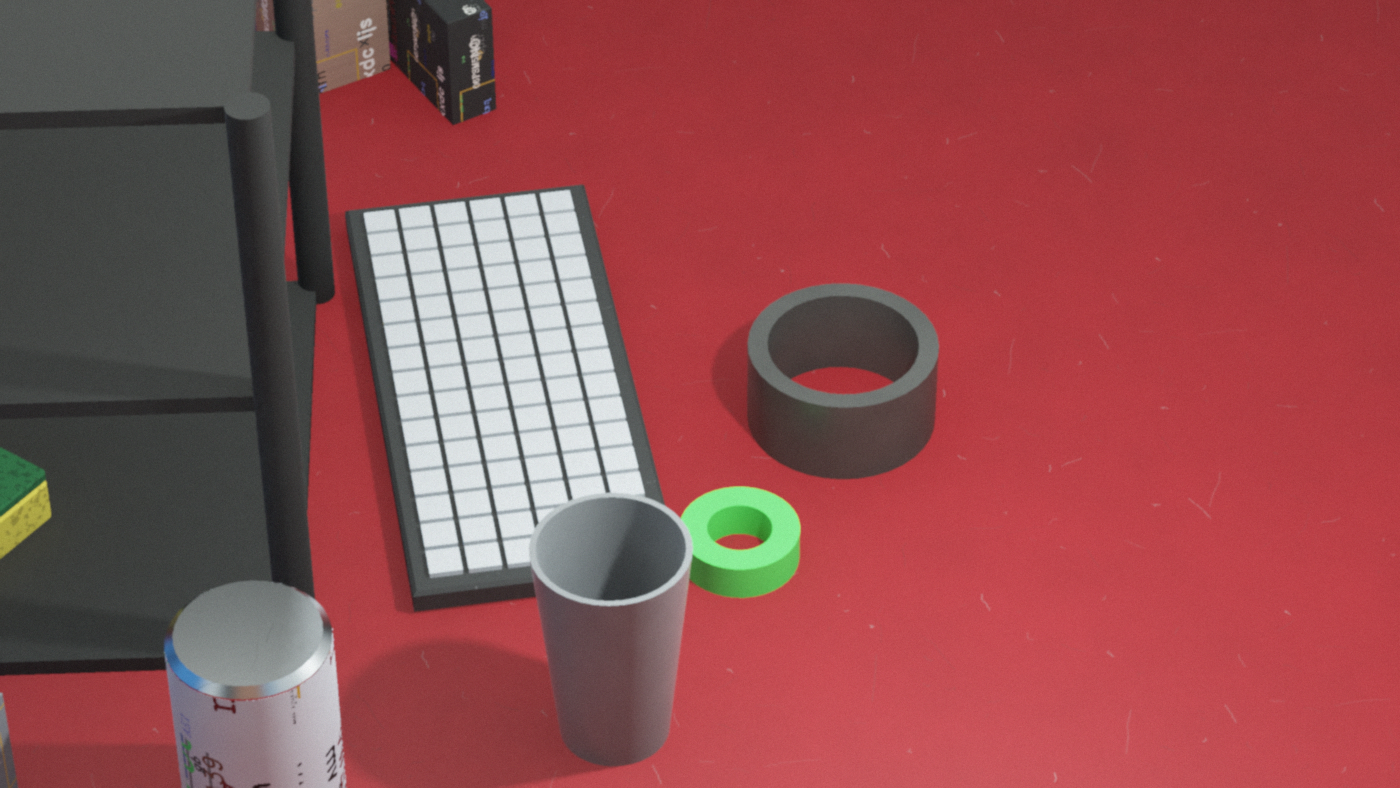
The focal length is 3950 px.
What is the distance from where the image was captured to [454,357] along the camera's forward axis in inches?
79.41

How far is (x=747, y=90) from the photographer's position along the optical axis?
221.6cm

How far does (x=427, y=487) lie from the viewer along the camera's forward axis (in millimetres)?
1943

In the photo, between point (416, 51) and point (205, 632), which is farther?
point (416, 51)

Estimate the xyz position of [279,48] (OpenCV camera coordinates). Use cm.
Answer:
(-20.9, -17.1, 195.8)

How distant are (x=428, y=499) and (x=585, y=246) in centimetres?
21.3

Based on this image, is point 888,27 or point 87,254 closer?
point 87,254

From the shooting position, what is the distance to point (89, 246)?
1.841m

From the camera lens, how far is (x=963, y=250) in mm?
2108

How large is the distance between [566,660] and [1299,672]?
14.02 inches

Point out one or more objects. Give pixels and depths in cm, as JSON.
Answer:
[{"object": "box", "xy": [446, 53], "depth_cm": 216.1}, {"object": "cup", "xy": [612, 620], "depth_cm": 174.8}]

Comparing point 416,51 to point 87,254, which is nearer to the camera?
point 87,254

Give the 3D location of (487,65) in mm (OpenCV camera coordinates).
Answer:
(-117, -181, 2179)

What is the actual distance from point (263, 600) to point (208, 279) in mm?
165

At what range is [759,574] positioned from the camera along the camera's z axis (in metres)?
1.900

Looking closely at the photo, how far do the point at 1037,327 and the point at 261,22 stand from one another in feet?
1.547

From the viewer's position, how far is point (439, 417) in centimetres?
198.6

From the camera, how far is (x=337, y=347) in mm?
2049
